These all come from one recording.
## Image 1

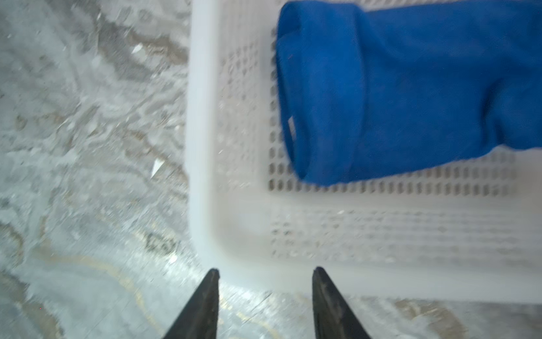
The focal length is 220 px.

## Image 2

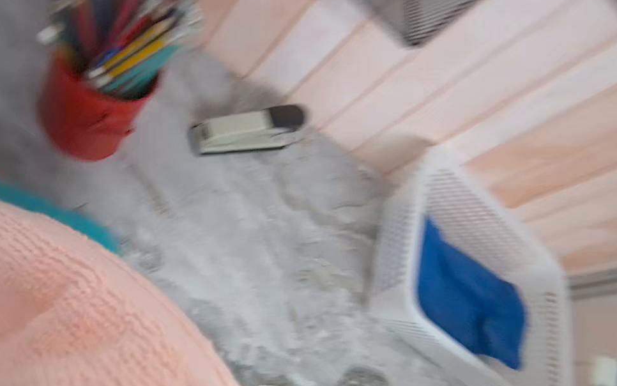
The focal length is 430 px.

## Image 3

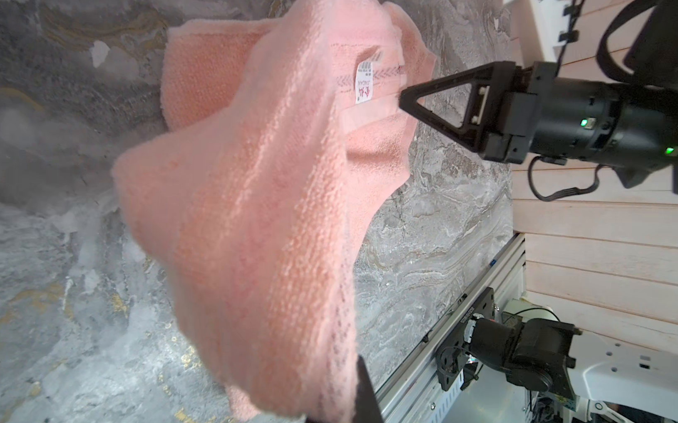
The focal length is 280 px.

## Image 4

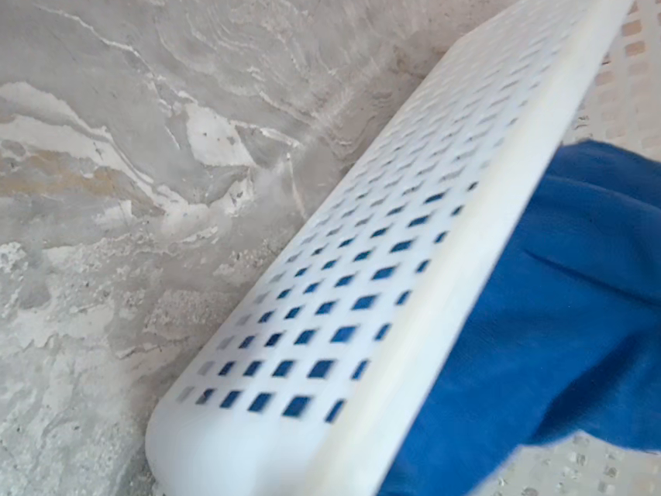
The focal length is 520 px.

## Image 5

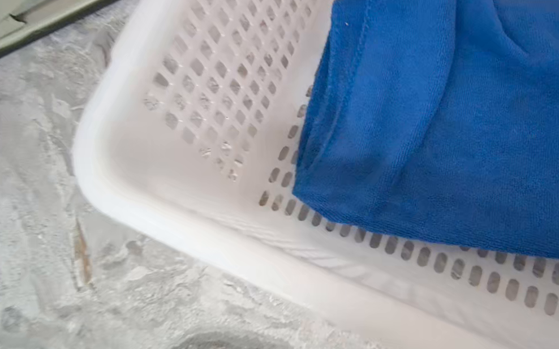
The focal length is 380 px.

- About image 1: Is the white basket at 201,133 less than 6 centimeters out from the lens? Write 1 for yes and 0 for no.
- 0
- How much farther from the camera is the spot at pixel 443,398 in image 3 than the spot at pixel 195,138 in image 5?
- 21.1 centimeters
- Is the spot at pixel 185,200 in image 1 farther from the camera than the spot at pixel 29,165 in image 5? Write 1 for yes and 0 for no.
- 0
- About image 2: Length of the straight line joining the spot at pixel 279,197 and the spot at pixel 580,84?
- About 38.5 centimeters
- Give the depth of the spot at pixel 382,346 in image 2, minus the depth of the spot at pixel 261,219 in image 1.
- 37.7 centimeters
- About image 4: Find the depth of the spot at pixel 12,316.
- About 13.3 centimeters
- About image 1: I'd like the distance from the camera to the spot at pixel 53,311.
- About 23.8 centimeters
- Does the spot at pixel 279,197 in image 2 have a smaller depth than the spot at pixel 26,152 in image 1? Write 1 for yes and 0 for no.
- 0
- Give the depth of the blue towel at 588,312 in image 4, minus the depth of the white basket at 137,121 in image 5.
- 4.9 centimeters
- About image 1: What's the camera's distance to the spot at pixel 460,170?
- About 23.9 centimeters
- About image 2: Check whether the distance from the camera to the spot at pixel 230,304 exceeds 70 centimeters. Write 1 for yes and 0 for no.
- 0
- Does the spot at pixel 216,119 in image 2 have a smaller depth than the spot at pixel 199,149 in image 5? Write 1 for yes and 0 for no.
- 0
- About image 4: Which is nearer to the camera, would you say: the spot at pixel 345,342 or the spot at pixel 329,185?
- The spot at pixel 345,342
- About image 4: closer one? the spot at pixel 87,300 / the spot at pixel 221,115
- The spot at pixel 87,300
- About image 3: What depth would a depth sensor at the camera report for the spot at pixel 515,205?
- About 66.1 centimeters
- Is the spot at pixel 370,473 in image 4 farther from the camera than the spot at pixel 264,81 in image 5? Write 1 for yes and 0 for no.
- 0
